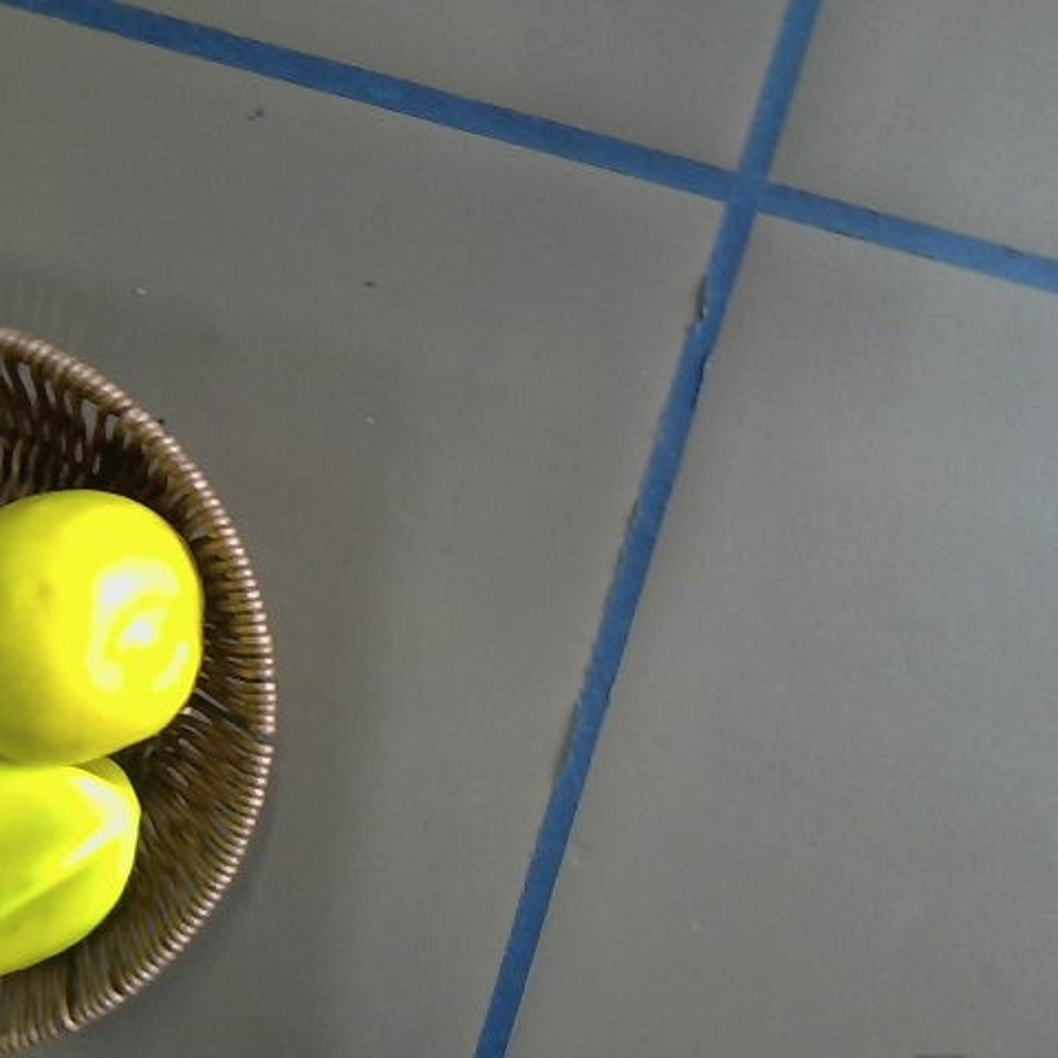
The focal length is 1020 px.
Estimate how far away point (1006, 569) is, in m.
0.342
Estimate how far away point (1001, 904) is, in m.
0.354
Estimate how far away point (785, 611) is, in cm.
34.4
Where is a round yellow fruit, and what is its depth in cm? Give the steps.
Pixel: (65, 600)
Edge pixels: (37, 497), (101, 754)
Apparent size = sqrt((101 - 37)^2 + (754 - 497)^2) = 265 px
Real size ≈ 7.3 cm
Depth = focal length * real size / apparent size = 1020 * 7.3 / 265 = 28.1 cm
